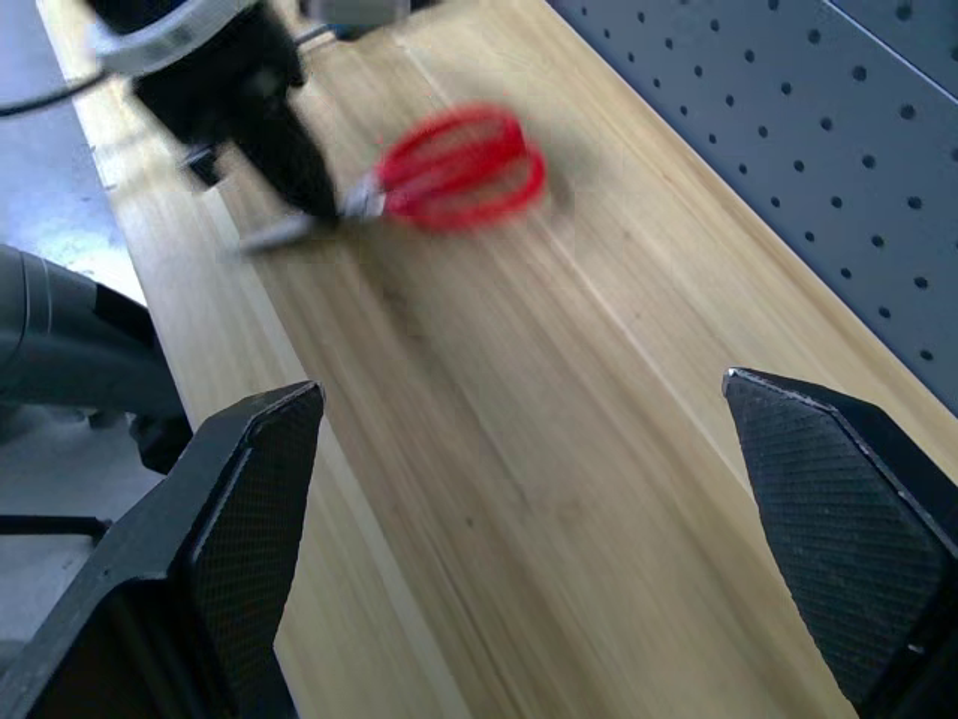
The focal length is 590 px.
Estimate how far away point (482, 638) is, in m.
0.215
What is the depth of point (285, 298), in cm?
28.1
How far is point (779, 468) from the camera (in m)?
0.086
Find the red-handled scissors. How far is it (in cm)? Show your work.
Location: (467, 150)
Opposite edges: (344, 202), (534, 147)
Size in the image = sqrt((534 - 344)^2 + (202 - 147)^2) = 198 px
Physical size: about 10.8 cm
Distance = focal length * physical size / size in the image = 590 * 10.8 / 198 = 32.2 cm
